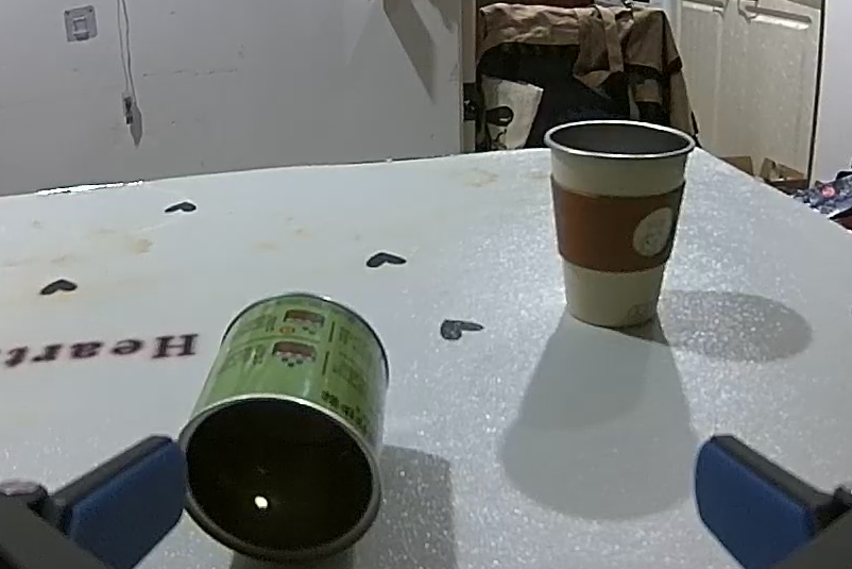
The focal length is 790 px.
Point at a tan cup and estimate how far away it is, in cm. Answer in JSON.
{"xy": [616, 173], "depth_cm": 40.2}
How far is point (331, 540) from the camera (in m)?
0.269
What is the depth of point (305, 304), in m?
0.311
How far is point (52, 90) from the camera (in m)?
1.230
